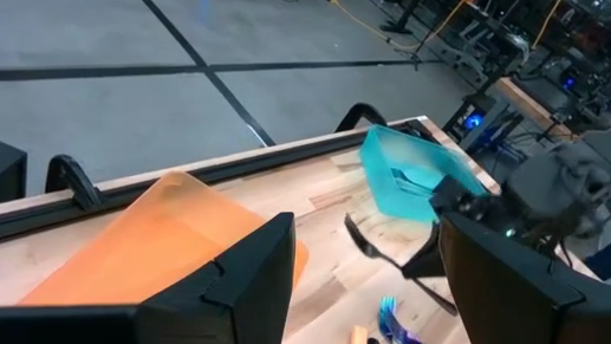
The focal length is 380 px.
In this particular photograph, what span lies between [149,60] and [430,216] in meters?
1.887

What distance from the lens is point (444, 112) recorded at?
3.587 m

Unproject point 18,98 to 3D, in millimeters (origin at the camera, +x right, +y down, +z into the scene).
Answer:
(-1112, -286, 1553)

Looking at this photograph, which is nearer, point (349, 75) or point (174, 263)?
point (174, 263)

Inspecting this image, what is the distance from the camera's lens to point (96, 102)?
5.624 feet

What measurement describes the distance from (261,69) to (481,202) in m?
2.322

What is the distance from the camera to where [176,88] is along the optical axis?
2.028 m

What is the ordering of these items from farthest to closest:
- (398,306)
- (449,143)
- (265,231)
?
(449,143)
(398,306)
(265,231)

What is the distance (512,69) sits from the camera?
3.867 meters

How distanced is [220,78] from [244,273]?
7.623ft

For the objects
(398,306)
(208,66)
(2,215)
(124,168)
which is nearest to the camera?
(2,215)

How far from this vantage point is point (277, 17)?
331.1cm

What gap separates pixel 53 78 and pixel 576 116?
8.300 feet

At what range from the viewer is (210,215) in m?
0.481

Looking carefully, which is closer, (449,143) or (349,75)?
(449,143)

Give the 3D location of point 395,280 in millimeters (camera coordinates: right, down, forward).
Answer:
(136, 163, 570)

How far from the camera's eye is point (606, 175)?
0.362 metres

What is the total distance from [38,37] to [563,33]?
14.586ft

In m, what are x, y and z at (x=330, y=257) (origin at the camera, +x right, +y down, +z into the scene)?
(0.036, 0.121, 0.546)

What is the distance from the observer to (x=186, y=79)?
2114 mm

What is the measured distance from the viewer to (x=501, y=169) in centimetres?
272.9

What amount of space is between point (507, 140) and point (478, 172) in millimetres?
2366

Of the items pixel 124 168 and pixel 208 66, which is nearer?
pixel 124 168
